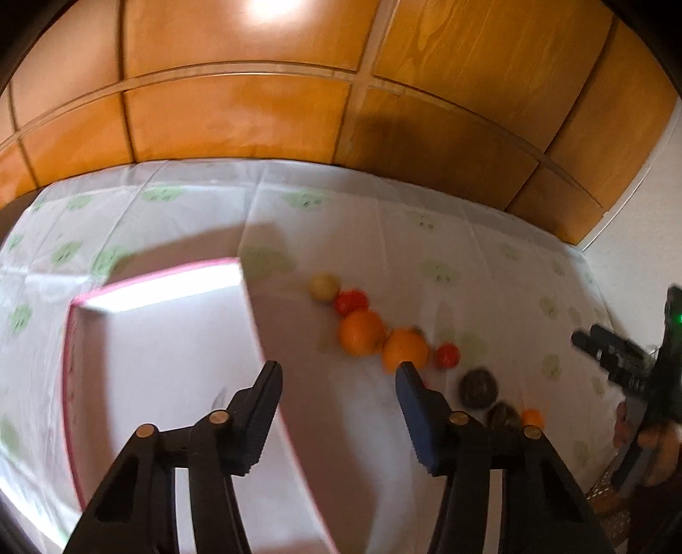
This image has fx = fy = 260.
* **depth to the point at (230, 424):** 7.1 centimeters.
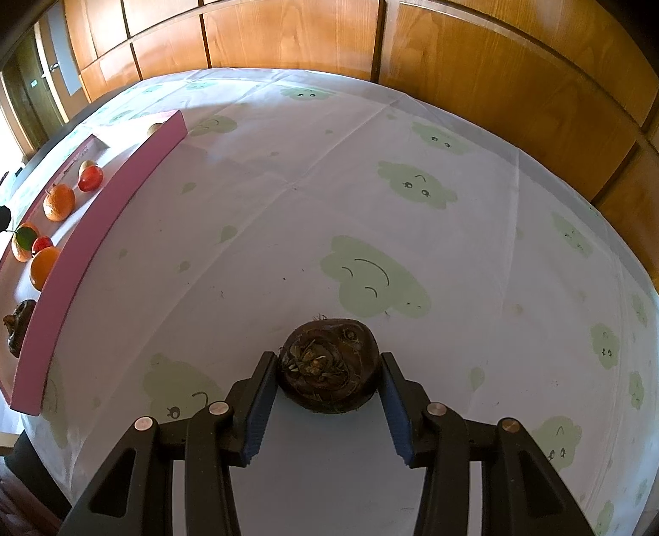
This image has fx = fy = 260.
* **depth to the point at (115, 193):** 15.0 centimeters.
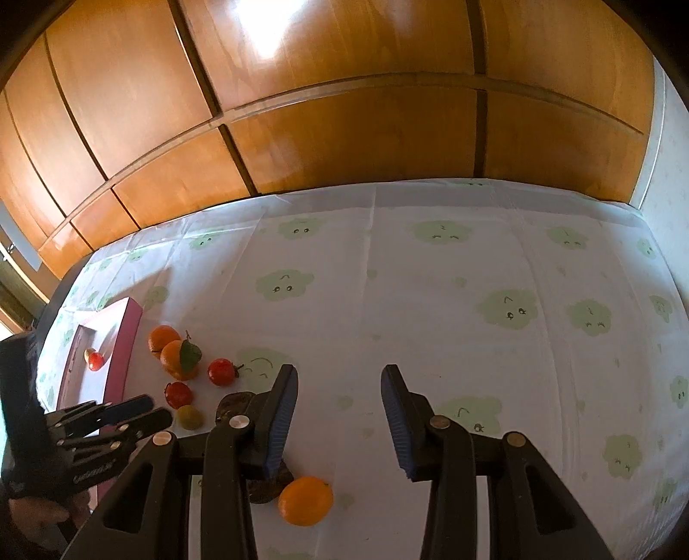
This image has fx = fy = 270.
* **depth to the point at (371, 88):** 26.5 centimeters.
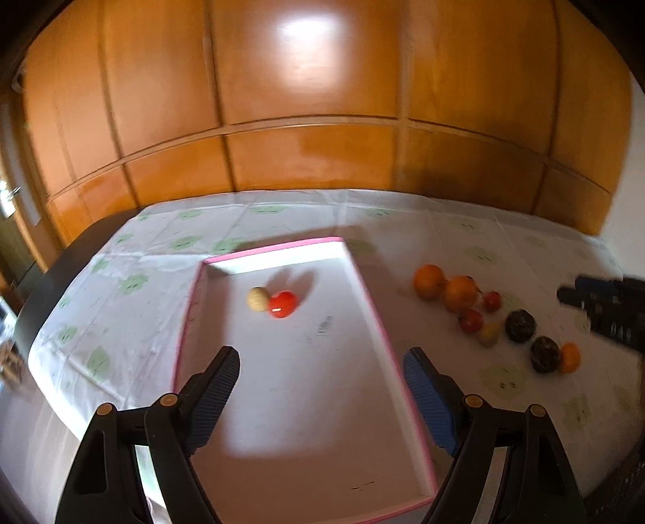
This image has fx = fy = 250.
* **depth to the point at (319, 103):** 39.4 centimeters.
